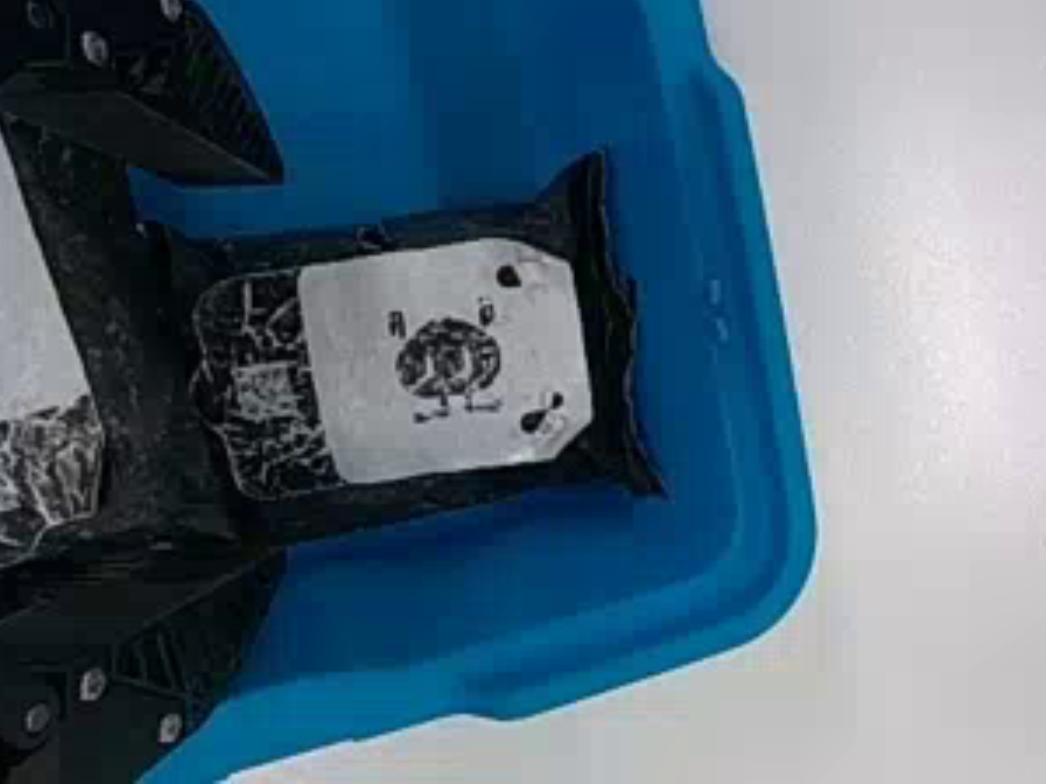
### Which horizontal direction in the frame leads the white label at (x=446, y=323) to the black packet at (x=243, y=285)?
left

### Is the white label too wide to fit between gripper fingers opened all the way to 3 cm? Reply YES or NO.
YES.

